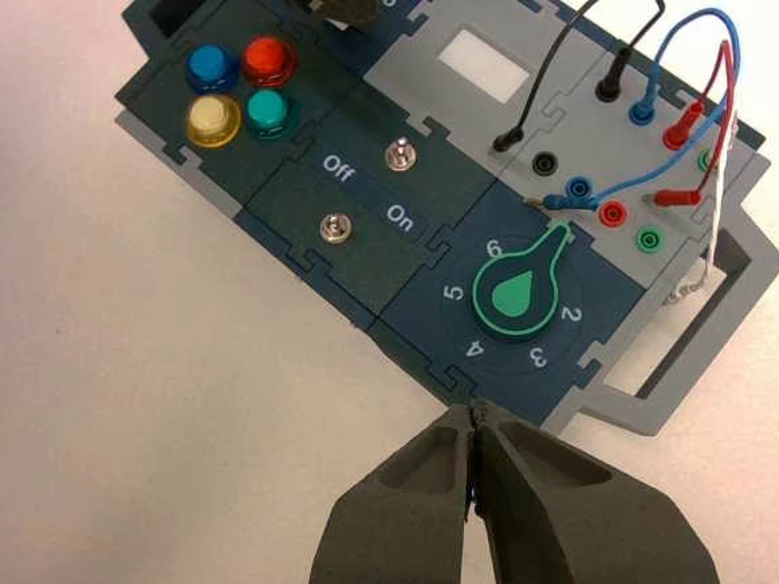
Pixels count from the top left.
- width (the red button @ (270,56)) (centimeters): 3.0
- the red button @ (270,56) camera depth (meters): 0.321
